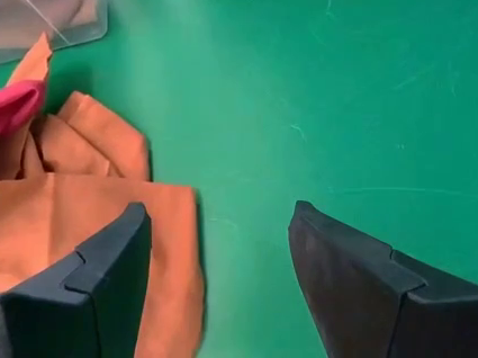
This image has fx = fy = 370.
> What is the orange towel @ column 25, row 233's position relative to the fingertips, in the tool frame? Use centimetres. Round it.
10 cm left; 5 cm down; 8 cm forward
